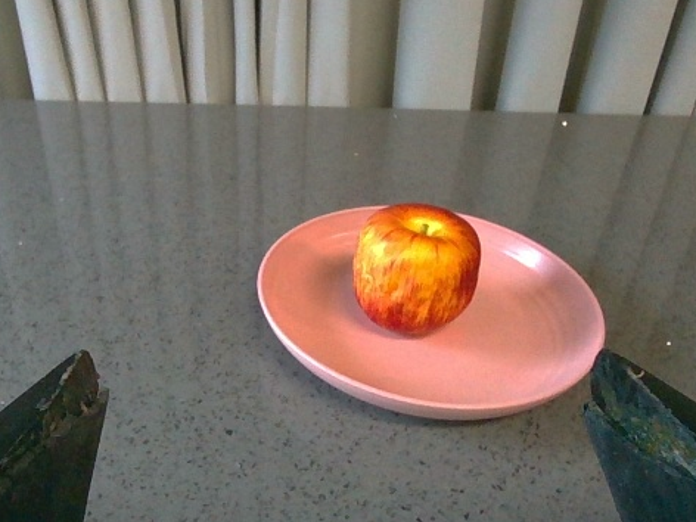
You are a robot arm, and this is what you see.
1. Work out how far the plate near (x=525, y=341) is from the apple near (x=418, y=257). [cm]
roughly 9 centimetres
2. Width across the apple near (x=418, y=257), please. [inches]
roughly 3 inches
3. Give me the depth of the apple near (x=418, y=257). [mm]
roughly 303 millimetres
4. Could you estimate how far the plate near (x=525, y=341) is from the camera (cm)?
roughly 33 centimetres
